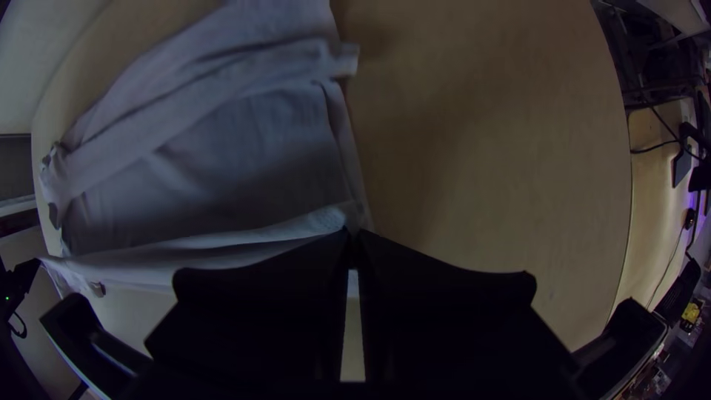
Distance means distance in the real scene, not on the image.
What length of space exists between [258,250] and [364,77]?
14.6 centimetres

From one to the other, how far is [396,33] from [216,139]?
157 mm

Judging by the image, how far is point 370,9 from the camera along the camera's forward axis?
0.551 feet

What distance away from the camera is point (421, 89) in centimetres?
17.1

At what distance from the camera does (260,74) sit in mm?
153

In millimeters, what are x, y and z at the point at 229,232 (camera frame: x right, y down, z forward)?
(-94, 48, 173)

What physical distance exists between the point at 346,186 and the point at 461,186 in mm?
84

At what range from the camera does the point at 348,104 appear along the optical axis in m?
0.175

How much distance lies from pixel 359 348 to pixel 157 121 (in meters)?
0.265

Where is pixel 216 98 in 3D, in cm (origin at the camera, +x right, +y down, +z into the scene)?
(-9.9, -5.0, 15.9)

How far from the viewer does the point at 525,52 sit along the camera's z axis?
0.532 ft

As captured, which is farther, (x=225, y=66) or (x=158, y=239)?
(x=158, y=239)

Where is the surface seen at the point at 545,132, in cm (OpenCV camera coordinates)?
(15.9, -3.0, 16.7)

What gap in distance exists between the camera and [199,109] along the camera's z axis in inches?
6.34

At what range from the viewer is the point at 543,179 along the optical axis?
0.558 ft

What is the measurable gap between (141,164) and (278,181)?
0.152m

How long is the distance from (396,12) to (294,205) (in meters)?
0.162

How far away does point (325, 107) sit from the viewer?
6.77 inches

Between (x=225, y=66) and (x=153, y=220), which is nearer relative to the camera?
(x=225, y=66)

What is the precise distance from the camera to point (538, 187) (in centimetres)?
17.1
